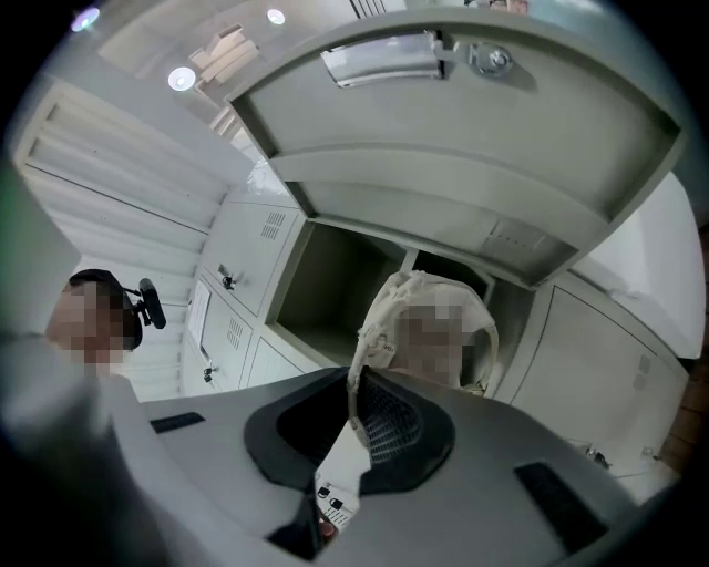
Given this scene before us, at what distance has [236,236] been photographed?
16.69 inches

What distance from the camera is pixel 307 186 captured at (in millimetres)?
245

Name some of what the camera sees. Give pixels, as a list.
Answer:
- cap (427, 321)
- door (443, 122)

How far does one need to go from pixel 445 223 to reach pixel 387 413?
204 mm

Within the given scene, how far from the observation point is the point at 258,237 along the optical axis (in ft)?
1.241

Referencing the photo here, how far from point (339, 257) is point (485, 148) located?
1.471 feet

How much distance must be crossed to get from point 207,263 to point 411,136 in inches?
26.99

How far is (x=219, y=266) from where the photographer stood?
0.434 m

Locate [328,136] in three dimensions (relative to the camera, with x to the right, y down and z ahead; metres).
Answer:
(-0.030, -0.162, 0.149)

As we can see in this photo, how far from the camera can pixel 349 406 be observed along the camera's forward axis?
0.095 metres

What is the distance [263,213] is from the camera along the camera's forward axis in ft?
1.280

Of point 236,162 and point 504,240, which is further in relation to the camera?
point 236,162

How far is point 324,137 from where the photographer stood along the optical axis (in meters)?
0.153

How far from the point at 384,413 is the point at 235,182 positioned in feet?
5.586

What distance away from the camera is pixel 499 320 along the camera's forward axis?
0.861 ft

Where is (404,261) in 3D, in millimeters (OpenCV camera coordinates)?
(88, -37, 293)

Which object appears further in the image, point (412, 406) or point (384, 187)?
point (384, 187)

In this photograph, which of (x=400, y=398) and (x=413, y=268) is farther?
(x=413, y=268)
